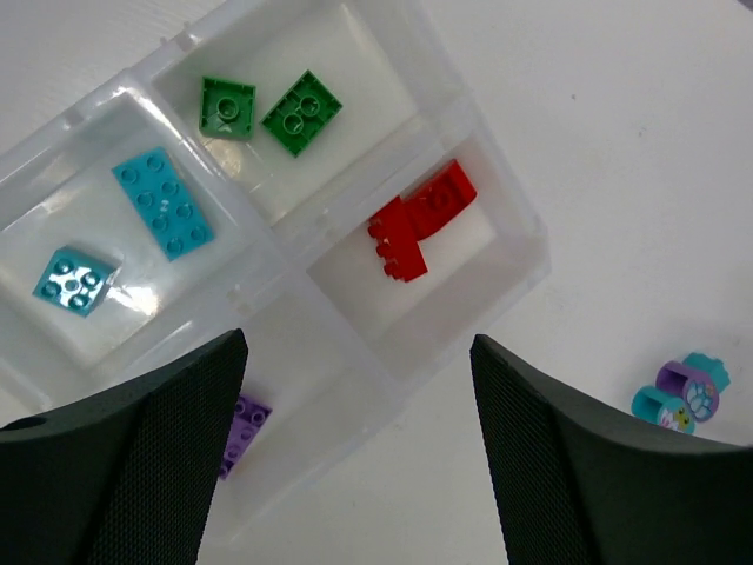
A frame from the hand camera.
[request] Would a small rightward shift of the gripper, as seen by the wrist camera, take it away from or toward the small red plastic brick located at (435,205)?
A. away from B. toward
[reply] B.
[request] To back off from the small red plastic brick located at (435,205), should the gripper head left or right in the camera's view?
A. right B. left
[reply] B.
